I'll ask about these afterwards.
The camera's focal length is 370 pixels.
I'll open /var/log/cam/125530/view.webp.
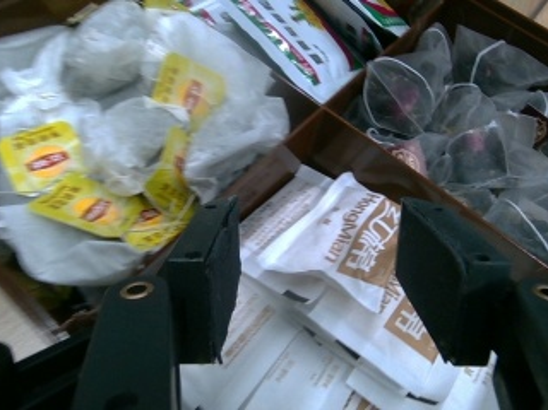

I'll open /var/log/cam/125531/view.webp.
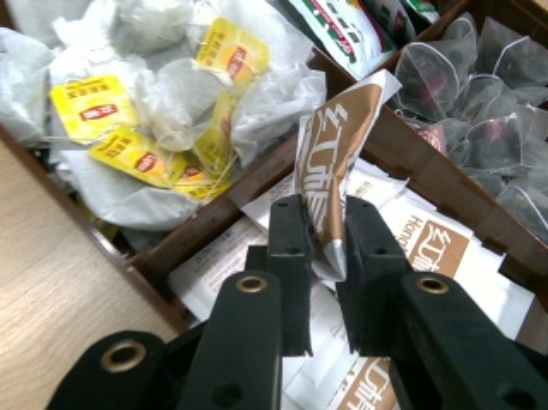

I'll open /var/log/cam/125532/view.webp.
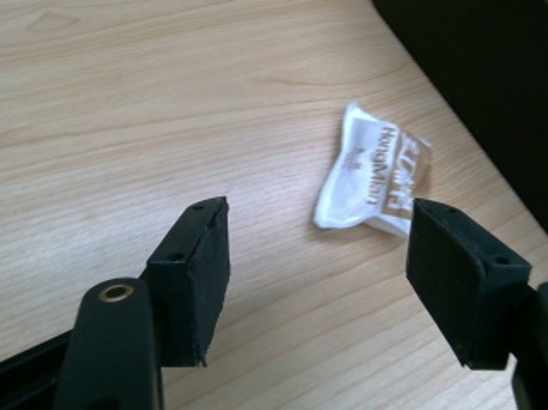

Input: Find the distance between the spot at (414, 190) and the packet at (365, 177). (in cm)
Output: 2.1 centimeters
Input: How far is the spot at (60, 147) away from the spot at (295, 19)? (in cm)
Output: 13.5 centimeters
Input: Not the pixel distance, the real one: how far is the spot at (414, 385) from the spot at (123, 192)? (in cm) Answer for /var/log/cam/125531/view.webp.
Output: 10.8 centimeters
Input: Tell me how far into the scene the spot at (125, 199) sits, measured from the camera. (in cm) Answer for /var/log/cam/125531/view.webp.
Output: 12.4 centimeters
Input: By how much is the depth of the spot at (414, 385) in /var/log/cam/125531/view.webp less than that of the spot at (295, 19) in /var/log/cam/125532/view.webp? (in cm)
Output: 13.3 centimeters
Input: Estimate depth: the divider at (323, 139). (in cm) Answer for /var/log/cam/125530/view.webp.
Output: 17.2 centimeters
